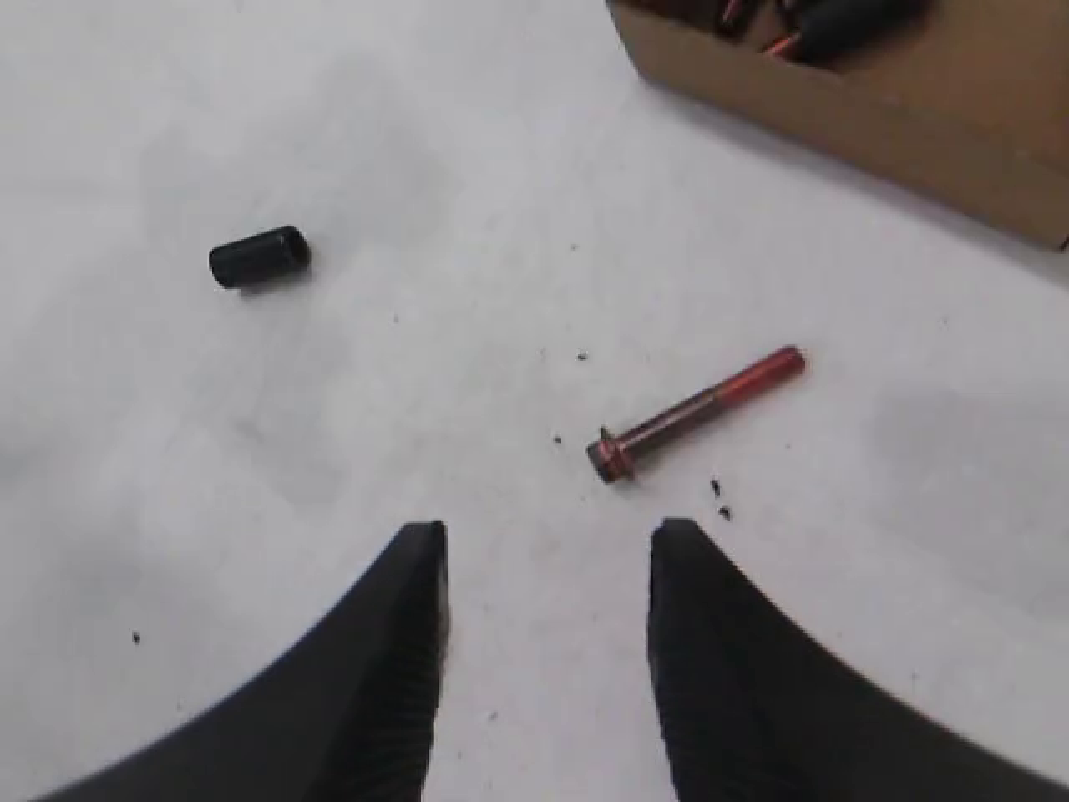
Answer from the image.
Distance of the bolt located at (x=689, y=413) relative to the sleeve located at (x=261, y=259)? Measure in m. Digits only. 0.172
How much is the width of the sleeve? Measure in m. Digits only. 0.018
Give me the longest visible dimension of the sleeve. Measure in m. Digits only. 0.038
